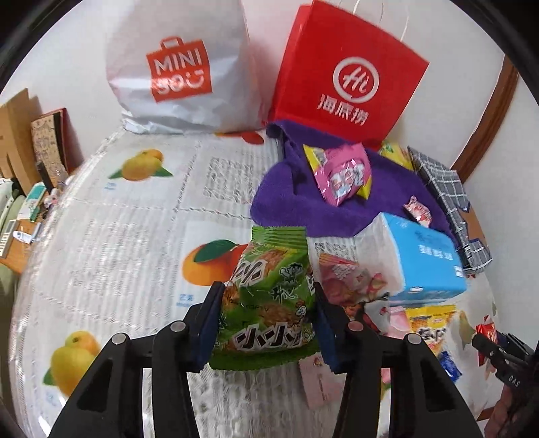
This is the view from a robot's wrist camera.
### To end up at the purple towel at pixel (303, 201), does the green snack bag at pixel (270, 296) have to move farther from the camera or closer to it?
Farther

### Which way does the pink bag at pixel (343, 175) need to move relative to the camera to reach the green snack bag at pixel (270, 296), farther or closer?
Closer

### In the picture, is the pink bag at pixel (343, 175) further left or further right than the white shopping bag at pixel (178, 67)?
Right

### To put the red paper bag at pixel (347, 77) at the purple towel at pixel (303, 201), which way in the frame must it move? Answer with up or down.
Down

